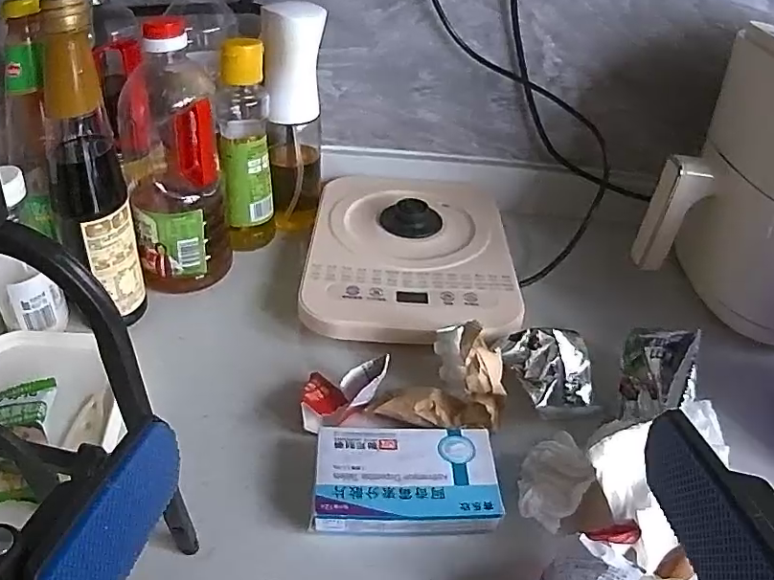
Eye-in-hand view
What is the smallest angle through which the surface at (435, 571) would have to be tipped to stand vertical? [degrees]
90

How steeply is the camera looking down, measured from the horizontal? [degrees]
38

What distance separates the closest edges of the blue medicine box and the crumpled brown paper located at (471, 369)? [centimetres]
2.4

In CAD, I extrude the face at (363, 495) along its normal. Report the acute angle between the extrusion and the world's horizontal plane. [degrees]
88

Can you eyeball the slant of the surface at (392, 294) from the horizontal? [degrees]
1

